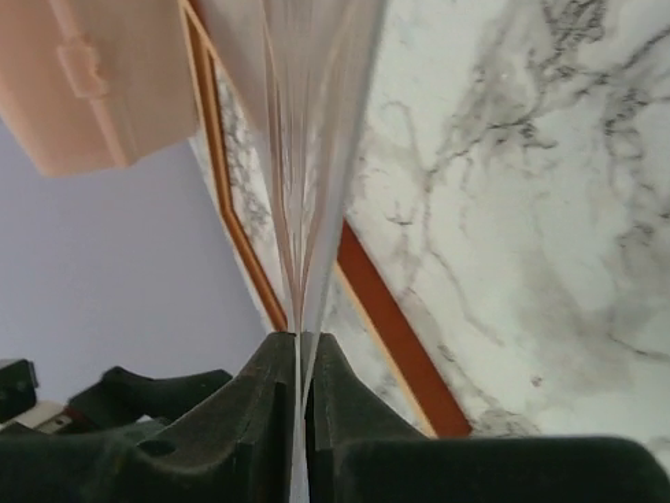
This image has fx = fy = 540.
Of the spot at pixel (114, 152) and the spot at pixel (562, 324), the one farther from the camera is the spot at pixel (114, 152).
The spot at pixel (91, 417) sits 41.5cm from the camera.
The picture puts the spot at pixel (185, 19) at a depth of 50.2cm.
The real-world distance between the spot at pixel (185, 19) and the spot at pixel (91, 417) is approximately 36.1cm.
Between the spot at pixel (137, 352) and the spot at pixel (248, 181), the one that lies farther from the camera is the spot at pixel (137, 352).
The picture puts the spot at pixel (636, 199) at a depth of 13.6cm.
